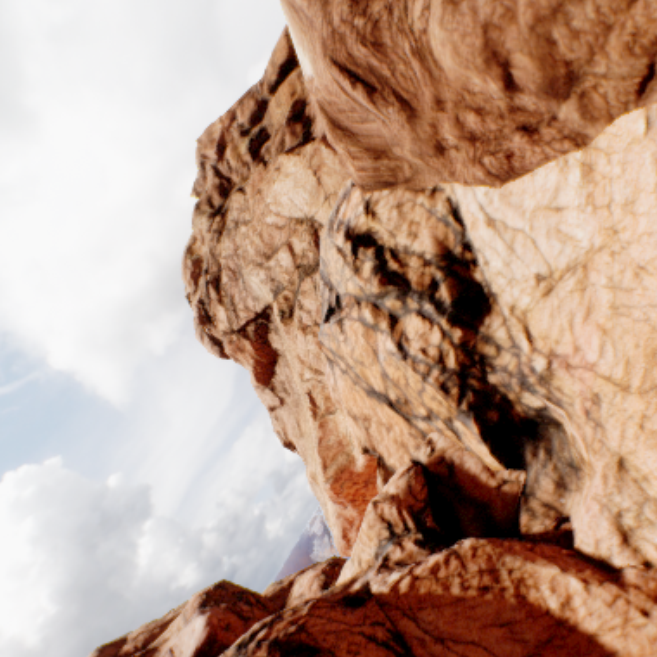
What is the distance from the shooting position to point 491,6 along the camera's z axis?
945 cm

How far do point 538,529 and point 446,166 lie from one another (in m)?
7.84

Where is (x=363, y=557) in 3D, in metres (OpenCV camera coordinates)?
(0.86, 5.48, 12.70)

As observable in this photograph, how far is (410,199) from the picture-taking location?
1442 centimetres

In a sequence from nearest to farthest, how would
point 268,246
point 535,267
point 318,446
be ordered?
point 535,267
point 318,446
point 268,246

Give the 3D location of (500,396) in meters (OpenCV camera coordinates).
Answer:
(3.79, 1.53, 11.99)

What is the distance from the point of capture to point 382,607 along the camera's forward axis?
9.83 m

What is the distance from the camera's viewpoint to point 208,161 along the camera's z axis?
1548 inches

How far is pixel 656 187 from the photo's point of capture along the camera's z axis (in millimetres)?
8416

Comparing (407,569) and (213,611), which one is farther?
(213,611)

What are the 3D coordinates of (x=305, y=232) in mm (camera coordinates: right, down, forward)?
(-1155, -4791, 28968)

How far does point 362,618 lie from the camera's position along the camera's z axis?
31.9 feet

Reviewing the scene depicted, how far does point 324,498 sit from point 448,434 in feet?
72.2

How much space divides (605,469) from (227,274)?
2801cm

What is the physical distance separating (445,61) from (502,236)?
3600 mm

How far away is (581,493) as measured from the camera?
404 inches

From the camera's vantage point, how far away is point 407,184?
47.3 feet

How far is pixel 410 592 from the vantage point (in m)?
9.83

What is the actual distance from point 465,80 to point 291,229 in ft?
64.5

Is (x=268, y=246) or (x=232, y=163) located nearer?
(x=268, y=246)

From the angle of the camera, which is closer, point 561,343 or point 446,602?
point 446,602

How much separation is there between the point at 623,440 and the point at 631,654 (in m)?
3.29

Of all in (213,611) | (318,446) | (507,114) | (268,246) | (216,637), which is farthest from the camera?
(213,611)
